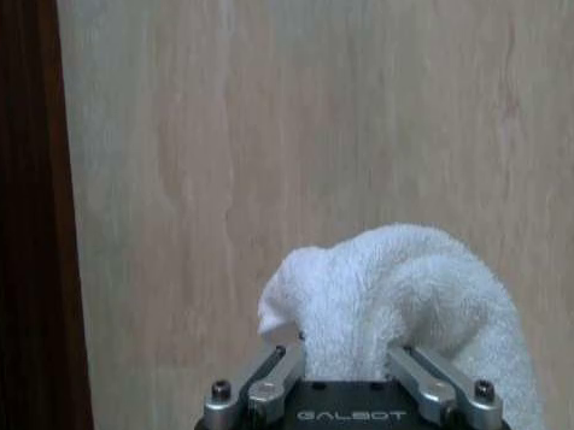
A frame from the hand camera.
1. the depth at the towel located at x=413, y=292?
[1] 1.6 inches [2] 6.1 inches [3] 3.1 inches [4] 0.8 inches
2
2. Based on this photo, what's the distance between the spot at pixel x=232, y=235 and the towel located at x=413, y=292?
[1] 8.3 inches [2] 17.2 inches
1
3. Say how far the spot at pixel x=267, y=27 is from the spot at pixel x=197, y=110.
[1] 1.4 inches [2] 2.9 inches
2
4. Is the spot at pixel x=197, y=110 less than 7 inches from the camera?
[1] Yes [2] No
2
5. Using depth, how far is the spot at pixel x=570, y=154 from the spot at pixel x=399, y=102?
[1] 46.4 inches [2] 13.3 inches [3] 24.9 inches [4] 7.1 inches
4
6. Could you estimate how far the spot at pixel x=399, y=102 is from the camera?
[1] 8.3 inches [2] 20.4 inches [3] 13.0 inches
3
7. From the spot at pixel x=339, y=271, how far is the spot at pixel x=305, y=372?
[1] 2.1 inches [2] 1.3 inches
2
